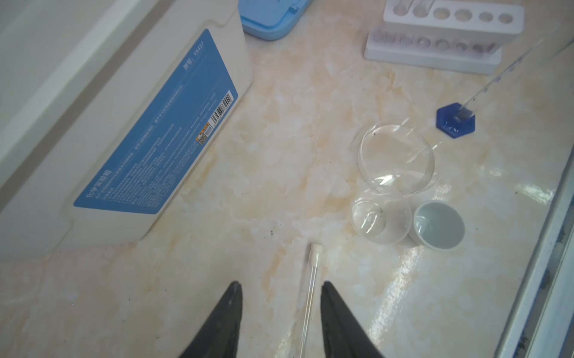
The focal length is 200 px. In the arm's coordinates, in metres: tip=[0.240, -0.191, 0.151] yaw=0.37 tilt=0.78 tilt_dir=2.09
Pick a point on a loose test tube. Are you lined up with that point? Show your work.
Loose test tube: at (311, 272)
Where the gripper would land if lowered vertically: (296, 264)
Error right in the image ≈ 0.017 m
Error up in the image ≈ -0.008 m
Image right, in the arm's axes = (cos(yaw), sin(yaw)) = (cos(0.37), sin(0.37)) = (0.932, 0.362)
Image up, in the arm's axes = (-sin(yaw), cos(yaw)) = (-0.362, 0.932)
Move = error right * image right + error up * image up = 0.017 * (0.932, 0.362) + (-0.008) * (-0.362, 0.932) = (0.019, -0.001) m
New position = tip + move = (0.240, -0.191) + (0.019, -0.001) = (0.259, -0.192) m
Length of the move = sqrt(0.019^2 + (-0.001)^2) = 0.019 m
Lined up (within 0.02 m)? 0.019 < 0.02, so yes
